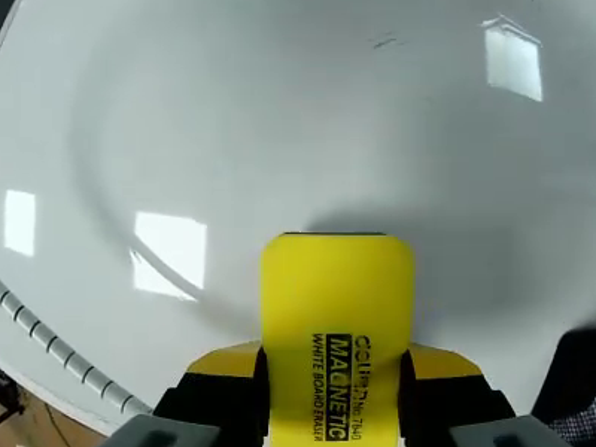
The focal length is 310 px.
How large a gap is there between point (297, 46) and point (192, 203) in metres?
0.093

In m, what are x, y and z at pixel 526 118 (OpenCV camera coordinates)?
(0.128, -0.059, 0.135)

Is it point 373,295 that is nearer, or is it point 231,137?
point 373,295

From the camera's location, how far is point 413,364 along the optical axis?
8.0 cm

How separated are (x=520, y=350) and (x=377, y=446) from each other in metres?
0.118

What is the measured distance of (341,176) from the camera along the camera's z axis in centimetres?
14.3

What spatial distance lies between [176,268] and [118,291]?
0.137 feet

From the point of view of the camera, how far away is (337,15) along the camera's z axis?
139mm

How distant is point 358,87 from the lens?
0.140 metres

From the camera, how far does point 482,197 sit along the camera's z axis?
139 mm

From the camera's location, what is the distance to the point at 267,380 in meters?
0.090

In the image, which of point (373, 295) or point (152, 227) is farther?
point (152, 227)

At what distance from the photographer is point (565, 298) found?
0.139 meters

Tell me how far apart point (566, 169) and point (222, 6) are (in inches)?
8.79

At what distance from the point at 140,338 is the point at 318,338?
0.117 meters

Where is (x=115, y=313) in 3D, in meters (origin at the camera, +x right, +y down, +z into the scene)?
(-0.105, 0.051, 0.152)

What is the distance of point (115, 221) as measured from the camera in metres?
0.149

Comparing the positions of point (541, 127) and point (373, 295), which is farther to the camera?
point (541, 127)

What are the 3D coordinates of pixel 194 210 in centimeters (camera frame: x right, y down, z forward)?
(-5.0, -0.6, 14.7)

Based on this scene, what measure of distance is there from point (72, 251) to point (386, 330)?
17.4 cm

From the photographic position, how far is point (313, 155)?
0.143 meters
